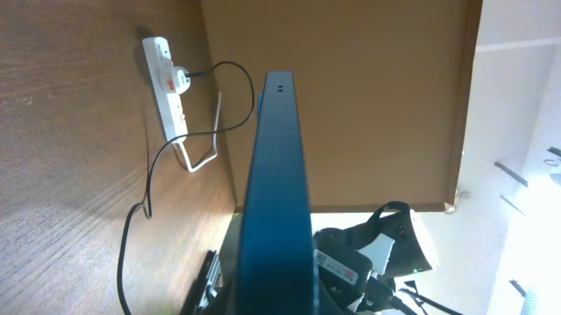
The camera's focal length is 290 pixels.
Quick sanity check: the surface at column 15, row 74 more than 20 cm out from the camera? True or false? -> true
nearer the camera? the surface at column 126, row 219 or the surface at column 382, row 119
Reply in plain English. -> Comparing how far the surface at column 126, row 219 and the surface at column 382, row 119 are from the camera, the nearer is the surface at column 126, row 219.
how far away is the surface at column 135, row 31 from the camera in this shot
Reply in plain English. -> Seen from the camera, the surface at column 135, row 31 lies at a depth of 49.7 cm.
